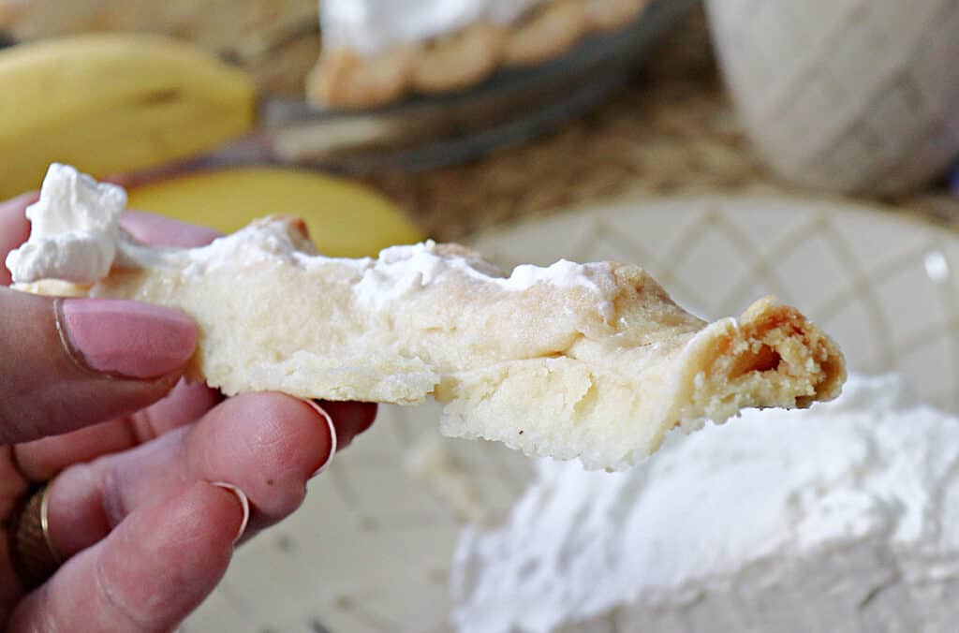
Guess how far the baked pastry at <438, 331> is from the lens. (Unit: m)

0.160

Out of the gold ring at <33, 540> and the banana at <287, 196>, which one is the farther away?

banana

Is pixel <824, 525> out past 0.082 metres from the camera? Return a boolean.

True

From where the camera stands, is pixel <110, 86> or pixel <818, 472> closer?

pixel <818, 472>

Compute the norm of the vector from the banana at <287, 196> to the baked pastry at <438, 331>. (Unit: m)

0.150

